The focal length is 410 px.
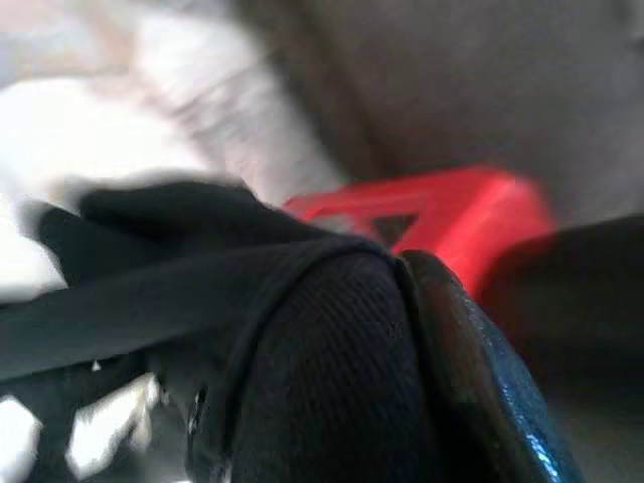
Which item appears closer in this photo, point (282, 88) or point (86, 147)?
point (86, 147)

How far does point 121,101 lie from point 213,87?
0.17 m

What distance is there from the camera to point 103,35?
0.63 metres

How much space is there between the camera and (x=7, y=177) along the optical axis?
0.55 meters

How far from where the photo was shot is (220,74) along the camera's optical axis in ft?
2.47

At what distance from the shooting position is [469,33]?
0.47 meters

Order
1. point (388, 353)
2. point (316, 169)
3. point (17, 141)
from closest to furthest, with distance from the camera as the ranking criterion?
point (388, 353)
point (17, 141)
point (316, 169)

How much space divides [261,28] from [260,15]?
28 millimetres

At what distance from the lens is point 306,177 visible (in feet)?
2.75

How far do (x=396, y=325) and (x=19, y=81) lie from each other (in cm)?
70.3

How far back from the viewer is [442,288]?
2.62 inches

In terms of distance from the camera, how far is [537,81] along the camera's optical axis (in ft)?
1.56

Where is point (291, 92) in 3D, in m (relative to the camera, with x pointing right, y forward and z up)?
(-0.062, 0.836, 0.290)

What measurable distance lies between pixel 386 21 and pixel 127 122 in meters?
0.42

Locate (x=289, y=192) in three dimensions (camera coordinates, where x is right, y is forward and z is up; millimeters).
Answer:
(-64, 812, 81)

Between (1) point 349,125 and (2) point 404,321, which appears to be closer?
(2) point 404,321

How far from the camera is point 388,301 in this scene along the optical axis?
0.208 feet

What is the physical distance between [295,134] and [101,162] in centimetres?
36.8

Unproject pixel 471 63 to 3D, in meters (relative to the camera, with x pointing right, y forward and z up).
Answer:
(0.179, 0.484, 0.202)

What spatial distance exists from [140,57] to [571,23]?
61.5cm

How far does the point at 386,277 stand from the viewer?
0.07 metres

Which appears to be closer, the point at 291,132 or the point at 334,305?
the point at 334,305

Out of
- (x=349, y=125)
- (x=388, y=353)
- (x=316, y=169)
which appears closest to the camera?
(x=388, y=353)
